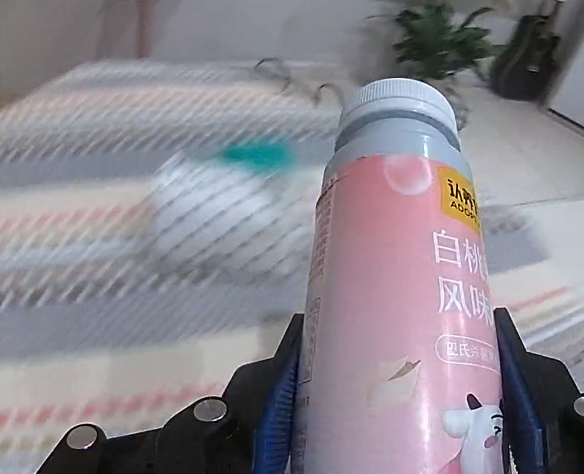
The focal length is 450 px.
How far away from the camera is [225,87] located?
0.41 meters

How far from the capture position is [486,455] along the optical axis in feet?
0.24

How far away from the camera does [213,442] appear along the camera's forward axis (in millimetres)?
75

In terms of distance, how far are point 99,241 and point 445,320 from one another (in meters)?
0.25

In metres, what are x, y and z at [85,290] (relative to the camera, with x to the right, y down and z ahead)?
(-0.129, 0.033, 0.255)

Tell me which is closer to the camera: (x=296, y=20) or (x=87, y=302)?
(x=87, y=302)

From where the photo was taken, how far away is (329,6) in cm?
175.6

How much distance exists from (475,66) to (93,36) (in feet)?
5.33

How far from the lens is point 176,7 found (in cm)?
157.9

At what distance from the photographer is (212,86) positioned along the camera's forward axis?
1.353 feet

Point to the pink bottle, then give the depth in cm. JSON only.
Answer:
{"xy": [403, 372], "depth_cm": 8.2}

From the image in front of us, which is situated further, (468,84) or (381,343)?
(468,84)

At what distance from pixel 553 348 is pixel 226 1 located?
1752 mm

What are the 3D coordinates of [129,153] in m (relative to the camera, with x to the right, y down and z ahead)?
(-0.131, -0.062, 0.336)

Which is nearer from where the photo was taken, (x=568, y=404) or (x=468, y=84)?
(x=568, y=404)

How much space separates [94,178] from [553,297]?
0.37 m

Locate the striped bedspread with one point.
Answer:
(2,285)

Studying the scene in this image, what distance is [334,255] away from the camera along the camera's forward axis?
0.351 feet

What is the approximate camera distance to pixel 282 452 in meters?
0.09
